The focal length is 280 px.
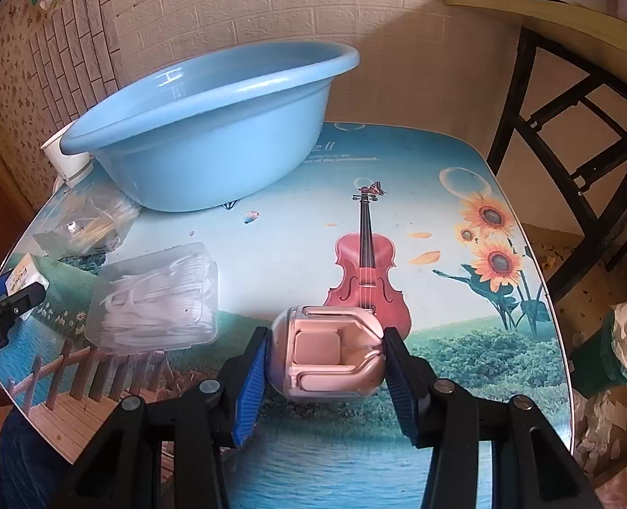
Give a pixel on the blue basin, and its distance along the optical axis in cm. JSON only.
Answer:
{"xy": [216, 131], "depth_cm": 13.8}

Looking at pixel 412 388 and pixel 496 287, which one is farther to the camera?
pixel 496 287

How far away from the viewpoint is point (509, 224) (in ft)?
0.577

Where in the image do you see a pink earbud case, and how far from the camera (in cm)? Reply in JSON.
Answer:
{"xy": [329, 357], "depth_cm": 10.2}

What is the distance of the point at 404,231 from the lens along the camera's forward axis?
0.176 m

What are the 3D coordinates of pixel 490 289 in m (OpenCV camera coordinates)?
(0.106, 0.021, 0.141)

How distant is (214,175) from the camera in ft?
0.548

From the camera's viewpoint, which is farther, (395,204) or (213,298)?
(395,204)

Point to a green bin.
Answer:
(611, 359)

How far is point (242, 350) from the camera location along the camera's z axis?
0.427ft

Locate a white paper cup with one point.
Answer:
(63, 158)

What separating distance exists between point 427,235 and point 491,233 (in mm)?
54

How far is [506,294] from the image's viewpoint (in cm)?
13.8

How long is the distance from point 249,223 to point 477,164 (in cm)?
22.2

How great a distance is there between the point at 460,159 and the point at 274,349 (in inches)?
9.71

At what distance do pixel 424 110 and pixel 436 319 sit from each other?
0.663m

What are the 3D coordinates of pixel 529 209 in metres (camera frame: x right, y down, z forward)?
(0.766, -0.168, 0.758)

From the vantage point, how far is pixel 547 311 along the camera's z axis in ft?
0.412

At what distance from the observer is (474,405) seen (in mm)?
60

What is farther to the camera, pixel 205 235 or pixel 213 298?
pixel 205 235

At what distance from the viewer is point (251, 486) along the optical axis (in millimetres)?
86
